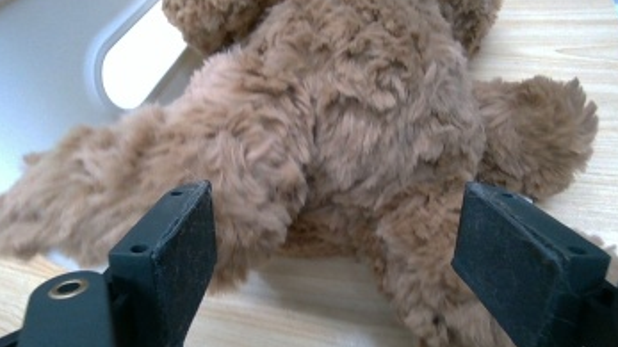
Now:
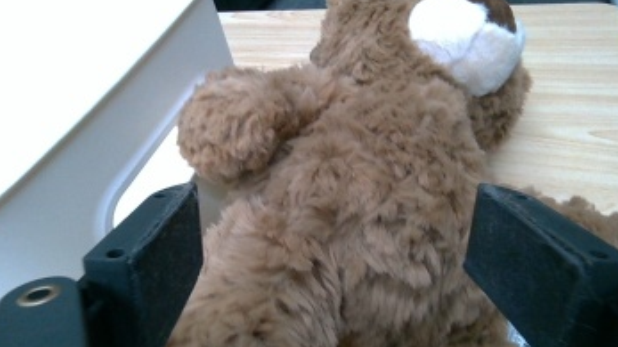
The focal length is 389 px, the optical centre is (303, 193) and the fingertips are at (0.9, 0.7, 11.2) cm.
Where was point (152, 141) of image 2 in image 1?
[140, 3]
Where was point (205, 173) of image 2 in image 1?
[189, 28]
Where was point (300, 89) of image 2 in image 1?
out of view
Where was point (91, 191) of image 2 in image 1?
[81, 31]
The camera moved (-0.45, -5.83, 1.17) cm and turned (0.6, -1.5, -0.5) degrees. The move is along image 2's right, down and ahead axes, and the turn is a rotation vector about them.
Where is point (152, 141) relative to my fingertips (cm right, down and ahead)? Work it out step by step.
Match in image 1: (140, 3)
Lens distortion: small
Without the rotation = (140, 3) rotated by (-0.6, 1.5, 0.5) degrees = (154, 9)
Parallax in y = 9 - 141 = -132 px
Pixels from centre = 9 - 193 = -184 px
Depth = (focal length * move down - pixels from centre * move ahead) / parallax = (389 * (-5.83) - (-184) * 1.17) / (-132) = (-2267.87 - (-215.28)) / (-132) = -2052.59 / (-132) = 15.5 cm
Right of the camera = (x - centre x) * depth / focal length = (152 - 303) * 15.5 / 389 = -6.0 cm
Down from the camera = (y - centre y) * depth / focal length = (141 - 193) * 15.5 / 389 = -2.1 cm
From the fingertips = (right, down, depth) - fingertips = (-6.0, -2.1, 15.5) - (0.9, 0.7, 11.2) = (-6.9, -2.8, 4.3) cm
Between the fingers? no
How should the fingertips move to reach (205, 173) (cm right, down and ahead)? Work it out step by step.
Match in image 1: (189, 28)
Lens distortion: small
Without the rotation = (189, 28) rotated by (-0.6, 1.5, 0.5) degrees = (202, 33)
Parallax in y = 33 - 173 = -140 px
Pixels from centre = 33 - 193 = -160 px
Depth = (focal length * move down - pixels from centre * move ahead) / parallax = (389 * (-5.83) - (-160) * 1.17) / (-140) = (-2267.87 - (-187.2)) / (-140) = -2080.67 / (-140) = 14.9 cm
Right of the camera = (x - centre x) * depth / focal length = (205 - 303) * 14.9 / 389 = -3.8 cm
Down from the camera = (y - centre y) * depth / focal length = (173 - 193) * 14.9 / 389 = -0.8 cm
From the fingertips = (right, down, depth) - fingertips = (-3.8, -0.8, 14.9) - (0.9, 0.7, 11.2) = (-4.7, -1.5, 3.7) cm
Between the fingers? no
